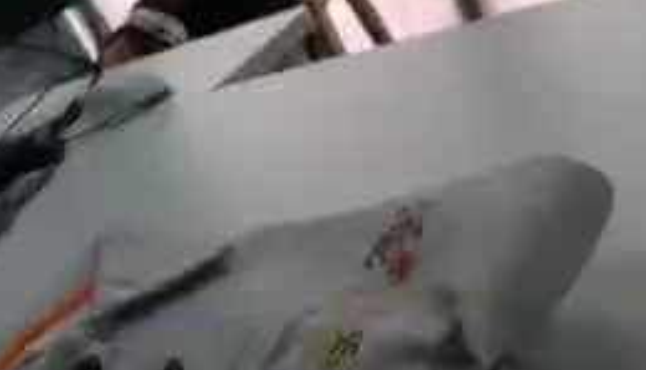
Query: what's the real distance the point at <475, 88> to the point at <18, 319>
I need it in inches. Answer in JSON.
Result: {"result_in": 12.0}
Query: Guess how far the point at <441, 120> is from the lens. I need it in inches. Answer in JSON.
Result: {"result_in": 18.6}
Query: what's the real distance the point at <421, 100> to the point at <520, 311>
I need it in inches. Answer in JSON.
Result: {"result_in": 11.4}
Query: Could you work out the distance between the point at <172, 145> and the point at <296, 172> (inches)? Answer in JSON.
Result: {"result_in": 8.5}
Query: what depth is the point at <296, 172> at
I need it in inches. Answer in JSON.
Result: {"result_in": 20.3}
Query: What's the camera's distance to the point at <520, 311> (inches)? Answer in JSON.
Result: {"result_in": 9.5}
